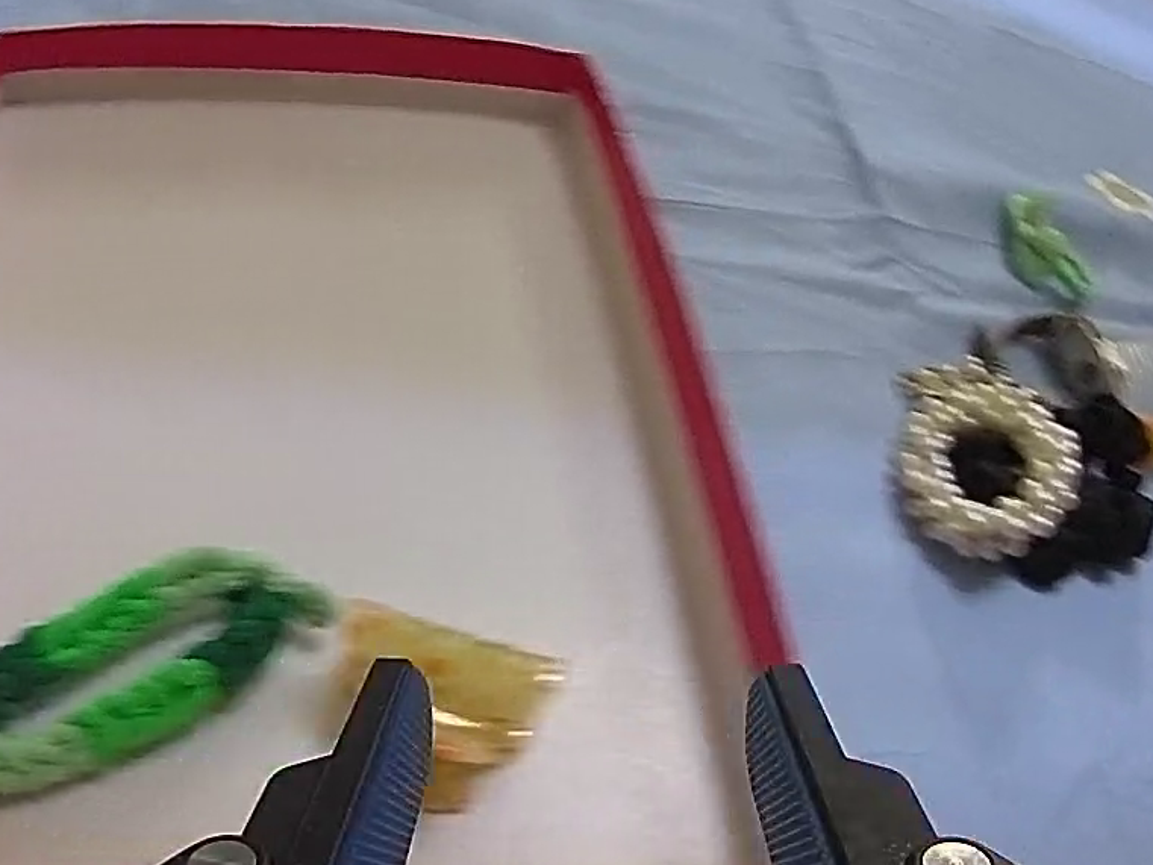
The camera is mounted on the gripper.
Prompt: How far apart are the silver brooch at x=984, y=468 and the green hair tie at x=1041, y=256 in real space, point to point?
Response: 141 mm.

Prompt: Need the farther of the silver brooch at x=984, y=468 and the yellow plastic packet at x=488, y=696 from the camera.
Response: The silver brooch.

